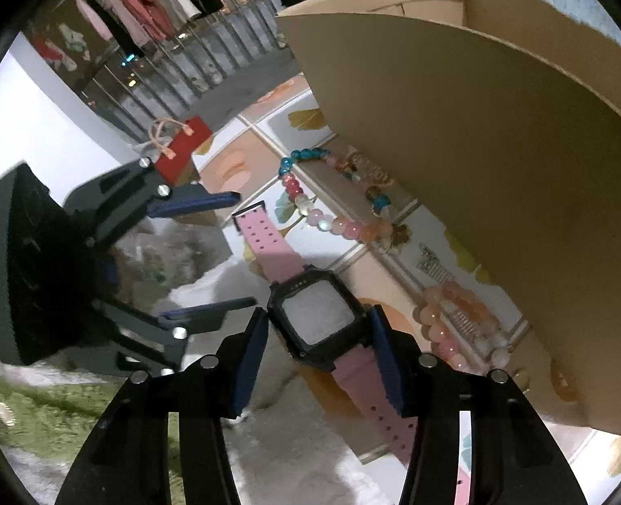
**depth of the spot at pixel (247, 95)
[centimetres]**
About 131.3 cm from the camera.

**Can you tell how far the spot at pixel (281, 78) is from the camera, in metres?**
Close to 1.272 m.

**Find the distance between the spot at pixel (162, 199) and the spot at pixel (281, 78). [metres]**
Approximately 1.573 m.

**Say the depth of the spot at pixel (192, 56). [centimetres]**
That's 150.3 cm.

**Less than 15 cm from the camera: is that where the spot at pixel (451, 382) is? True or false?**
True

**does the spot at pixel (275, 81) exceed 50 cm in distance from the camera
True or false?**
True

